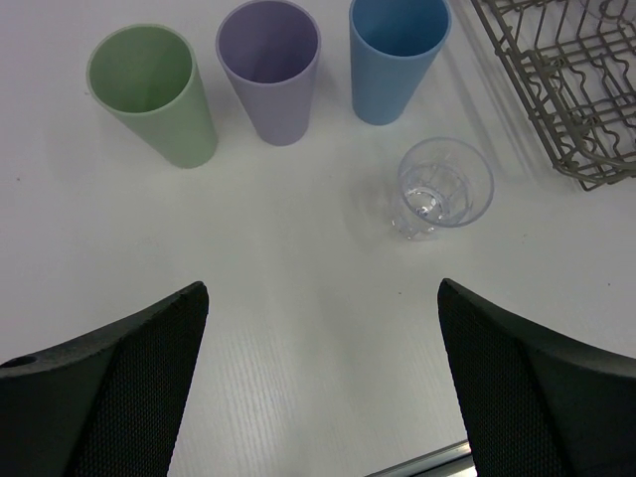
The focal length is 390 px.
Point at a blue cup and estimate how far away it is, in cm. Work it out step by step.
Position in the image: (398, 35)
Edge pixels: (351, 62), (431, 62)
Size in the image = 431 - 351 = 80 px
Actual size ~ 7.3 cm
Depth = focal length * actual size / size in the image = 390 * 7.3 / 80 = 35.6 cm
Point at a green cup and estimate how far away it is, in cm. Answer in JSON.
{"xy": [142, 72], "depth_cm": 35.6}
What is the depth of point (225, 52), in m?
0.330
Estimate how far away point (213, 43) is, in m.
0.467
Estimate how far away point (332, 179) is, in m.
0.426
